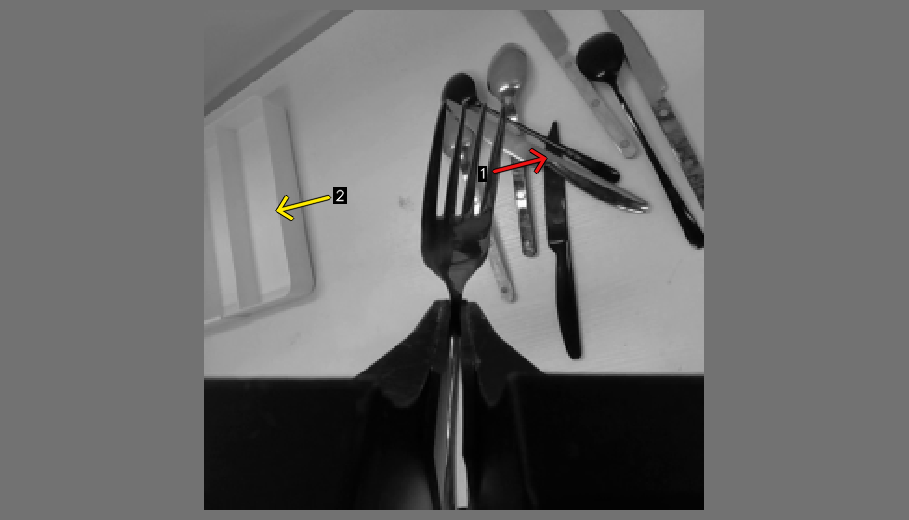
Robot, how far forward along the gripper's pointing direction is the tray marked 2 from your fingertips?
0.281 meters
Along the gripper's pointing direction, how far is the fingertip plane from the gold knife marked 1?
0.231 meters
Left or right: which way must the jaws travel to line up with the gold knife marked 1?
Right
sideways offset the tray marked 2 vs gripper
Left by 0.213 meters
